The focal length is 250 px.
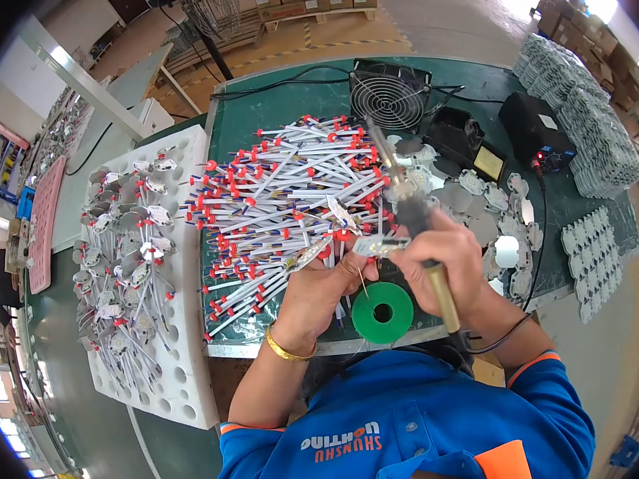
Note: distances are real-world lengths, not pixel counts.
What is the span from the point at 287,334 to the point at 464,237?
0.571ft

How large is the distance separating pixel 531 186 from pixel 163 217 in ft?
2.158

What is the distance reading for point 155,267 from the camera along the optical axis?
1.044 feet

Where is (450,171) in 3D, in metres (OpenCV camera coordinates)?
(0.205, -0.108, 0.335)

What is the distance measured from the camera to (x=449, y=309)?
168 millimetres

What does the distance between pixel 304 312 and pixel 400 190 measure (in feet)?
0.760

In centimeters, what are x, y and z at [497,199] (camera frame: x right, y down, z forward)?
(28.1, -6.5, 30.9)

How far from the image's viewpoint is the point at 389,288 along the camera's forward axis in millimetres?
258

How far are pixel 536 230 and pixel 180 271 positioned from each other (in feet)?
1.968

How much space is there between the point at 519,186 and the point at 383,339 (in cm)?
37.1

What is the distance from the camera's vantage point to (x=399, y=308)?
0.829ft

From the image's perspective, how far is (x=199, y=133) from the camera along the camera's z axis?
40.9cm

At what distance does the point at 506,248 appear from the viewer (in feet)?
0.954

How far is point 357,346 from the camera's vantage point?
31.1 cm

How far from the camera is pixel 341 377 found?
379 millimetres

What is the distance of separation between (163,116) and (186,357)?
0.724 m

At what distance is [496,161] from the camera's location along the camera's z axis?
332 mm

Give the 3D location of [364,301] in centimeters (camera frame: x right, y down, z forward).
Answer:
(4.9, 6.8, 26.0)
